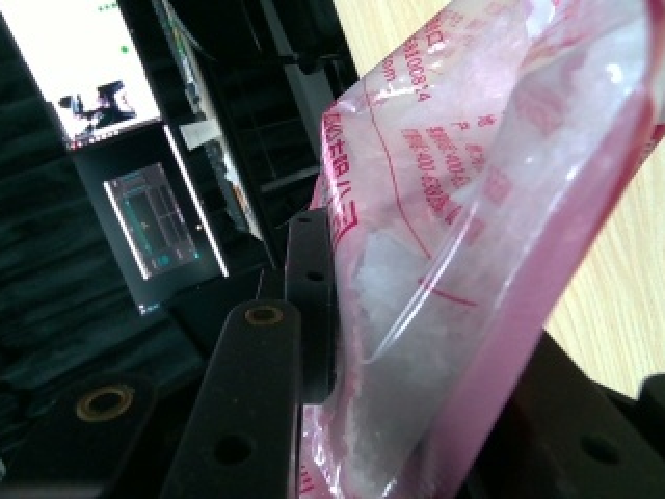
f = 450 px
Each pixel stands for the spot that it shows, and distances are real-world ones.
Checking: how far is the spot at (86, 300) from the spot at (252, 154)? Round it. Tell me briefly.
I'd say 1.1 m.
From the camera, how far is the spot at (121, 127)? Round it. Tell me briefly.
Estimated at 1.7 m.
At what distance from the camera does the spot at (252, 154) appear? Round it. Tell me briefly.
The depth is 2.0 m.
distance camera the spot at (321, 383)
Round it. Tell me briefly.
0.1 m.
